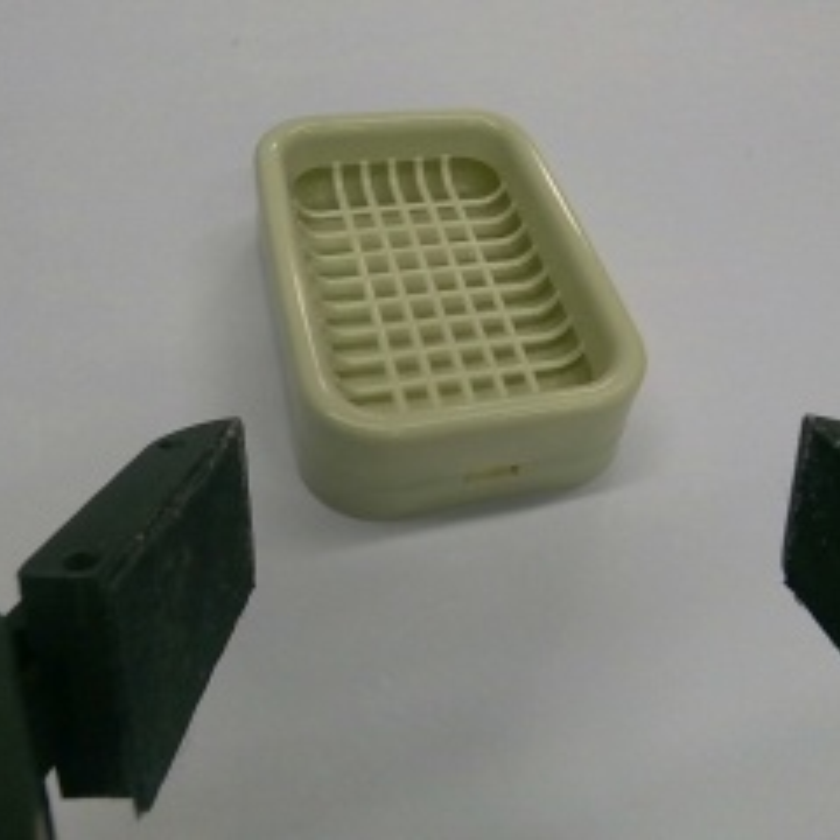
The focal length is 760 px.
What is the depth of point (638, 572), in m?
0.187
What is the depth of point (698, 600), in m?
0.184
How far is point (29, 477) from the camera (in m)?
0.185
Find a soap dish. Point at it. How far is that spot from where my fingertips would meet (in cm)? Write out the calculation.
Where the fingertips would meet: at (506, 470), depth ≈ 11.4 cm
Soap dish: at (463, 358), depth ≈ 20.7 cm
Forward = object depth − fingertip depth = 20.7 − 11.4 = 9.3 cm
Right of the fingertips ≈ -0.4 cm
Down from the fingertips ≈ -2.4 cm
Distance = √(forward² + right² + down²) = √(9.3² + (-0.4)² + (-2.4)²) = 9.6 cm
